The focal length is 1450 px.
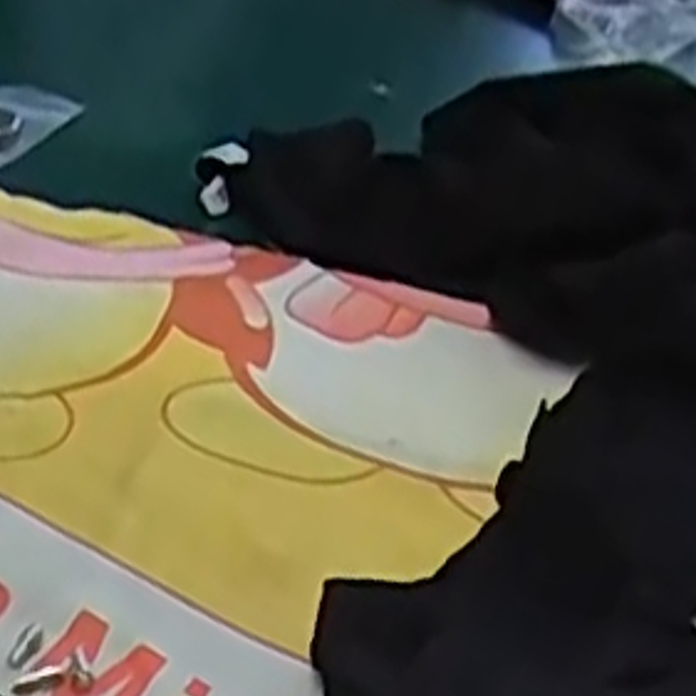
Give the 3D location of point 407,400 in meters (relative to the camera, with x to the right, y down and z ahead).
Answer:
(0.019, 0.017, 0.474)

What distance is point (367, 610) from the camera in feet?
1.239

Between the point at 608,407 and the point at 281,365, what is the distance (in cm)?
11.0

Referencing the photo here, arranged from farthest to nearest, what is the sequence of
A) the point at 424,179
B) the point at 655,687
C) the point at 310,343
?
the point at 424,179 → the point at 310,343 → the point at 655,687

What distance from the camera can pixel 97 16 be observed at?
842 mm

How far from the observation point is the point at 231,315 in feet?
1.706

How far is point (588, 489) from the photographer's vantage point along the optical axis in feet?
1.343

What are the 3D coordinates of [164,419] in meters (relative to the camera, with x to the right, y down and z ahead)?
(-0.059, 0.023, 0.465)

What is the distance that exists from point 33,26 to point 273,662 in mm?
573

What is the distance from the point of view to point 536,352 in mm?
503

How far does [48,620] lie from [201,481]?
7.3 cm

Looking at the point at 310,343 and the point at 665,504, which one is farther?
the point at 310,343

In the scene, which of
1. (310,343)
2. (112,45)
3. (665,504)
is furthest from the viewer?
(112,45)

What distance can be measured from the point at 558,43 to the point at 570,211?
0.853ft

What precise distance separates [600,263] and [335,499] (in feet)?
0.453

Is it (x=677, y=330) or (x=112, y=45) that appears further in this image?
(x=112, y=45)

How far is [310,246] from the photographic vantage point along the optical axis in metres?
0.555

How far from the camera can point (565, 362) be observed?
0.491 meters

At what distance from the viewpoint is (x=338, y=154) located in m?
0.593

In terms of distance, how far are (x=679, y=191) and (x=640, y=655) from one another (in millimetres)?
208

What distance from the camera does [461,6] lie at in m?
0.824

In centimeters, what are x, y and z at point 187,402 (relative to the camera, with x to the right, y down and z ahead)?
(-5.3, 1.8, 47.5)

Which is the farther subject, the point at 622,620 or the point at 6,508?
the point at 6,508
